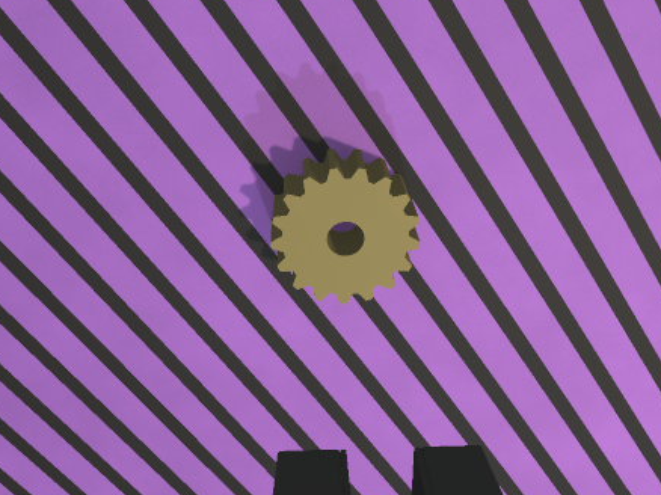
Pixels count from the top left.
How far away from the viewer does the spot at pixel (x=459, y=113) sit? about 10.2 inches
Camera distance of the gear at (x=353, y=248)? about 10.4 inches
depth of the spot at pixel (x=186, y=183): about 10.5 inches
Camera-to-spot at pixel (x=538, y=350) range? about 11.9 inches
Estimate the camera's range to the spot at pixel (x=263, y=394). about 12.1 inches
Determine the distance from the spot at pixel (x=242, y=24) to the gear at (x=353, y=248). about 3.2 inches
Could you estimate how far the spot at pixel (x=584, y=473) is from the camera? about 13.1 inches
